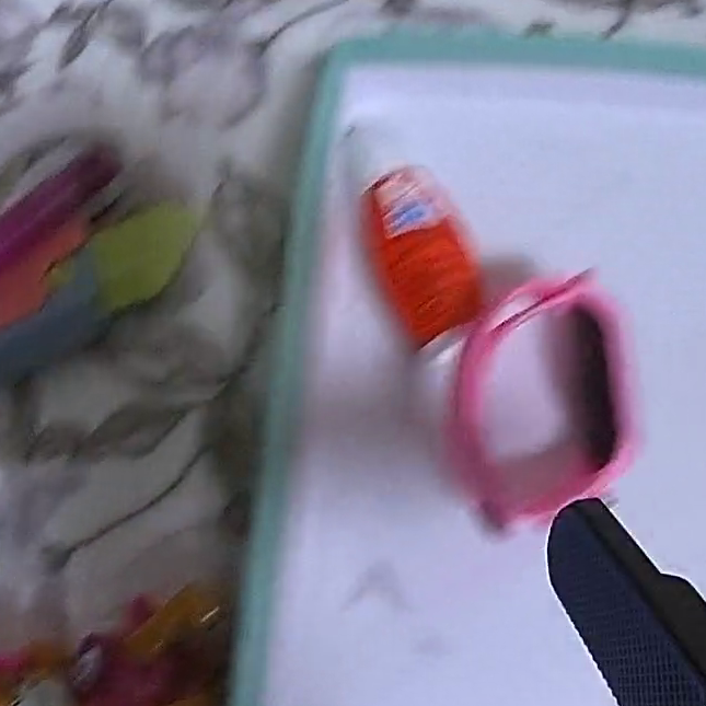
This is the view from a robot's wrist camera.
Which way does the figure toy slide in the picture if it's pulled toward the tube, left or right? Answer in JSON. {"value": "right"}
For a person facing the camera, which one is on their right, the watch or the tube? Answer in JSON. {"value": "the tube"}
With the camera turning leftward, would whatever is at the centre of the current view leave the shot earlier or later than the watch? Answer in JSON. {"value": "later"}
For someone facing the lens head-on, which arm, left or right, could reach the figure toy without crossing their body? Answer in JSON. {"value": "right"}
